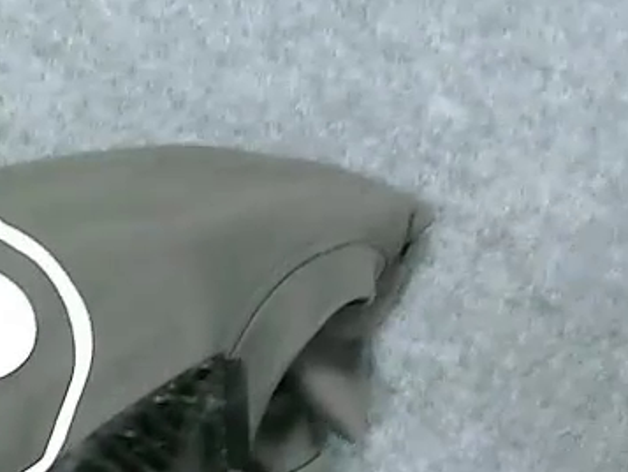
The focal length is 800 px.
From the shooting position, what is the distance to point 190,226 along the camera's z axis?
0.29 meters

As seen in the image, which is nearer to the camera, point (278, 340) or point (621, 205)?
point (278, 340)

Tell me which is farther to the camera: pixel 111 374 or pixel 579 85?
pixel 579 85

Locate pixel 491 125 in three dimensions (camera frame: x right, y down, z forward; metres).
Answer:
(0.079, -0.049, 0.359)

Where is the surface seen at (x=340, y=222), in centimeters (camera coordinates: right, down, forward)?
(1.0, -0.5, 31.1)

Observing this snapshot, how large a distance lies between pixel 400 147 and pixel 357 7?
2.56 inches

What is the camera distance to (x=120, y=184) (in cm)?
29.8

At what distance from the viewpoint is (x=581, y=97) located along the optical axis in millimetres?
372

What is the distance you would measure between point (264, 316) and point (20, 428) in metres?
0.09

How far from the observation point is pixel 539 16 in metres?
0.38

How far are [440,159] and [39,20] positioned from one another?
176 millimetres

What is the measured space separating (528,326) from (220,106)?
0.16 m

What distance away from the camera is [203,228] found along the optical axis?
29.3 centimetres

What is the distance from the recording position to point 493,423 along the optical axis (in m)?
0.33

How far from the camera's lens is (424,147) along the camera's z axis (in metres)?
0.35

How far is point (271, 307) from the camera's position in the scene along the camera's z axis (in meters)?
0.29

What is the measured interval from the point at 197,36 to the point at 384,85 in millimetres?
83

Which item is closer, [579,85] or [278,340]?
[278,340]

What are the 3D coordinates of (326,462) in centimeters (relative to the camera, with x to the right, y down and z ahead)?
(0.5, 8.6, 30.5)

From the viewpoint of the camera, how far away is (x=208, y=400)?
0.12 metres
